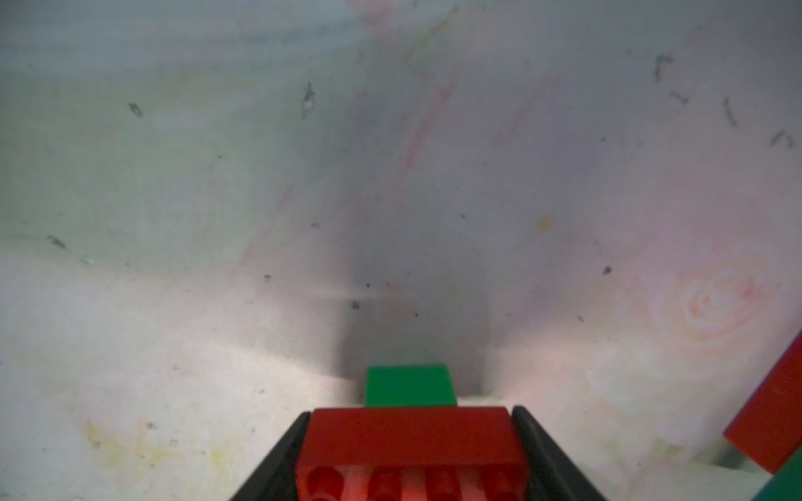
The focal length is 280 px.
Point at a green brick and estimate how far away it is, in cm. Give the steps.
Position in the image: (409, 386)
Opposite edges: (365, 388), (452, 385)
Size in pixels = sqrt((452 - 365)^2 + (388 - 385)^2) = 87 px
Real size ≈ 3.2 cm
Distance from the camera = focal length * real size / size in pixels = 280 * 3.2 / 87 = 10.3 cm
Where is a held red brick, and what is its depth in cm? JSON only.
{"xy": [409, 437], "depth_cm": 8.0}
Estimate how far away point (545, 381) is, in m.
0.121
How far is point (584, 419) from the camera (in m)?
0.130
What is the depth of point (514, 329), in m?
0.111
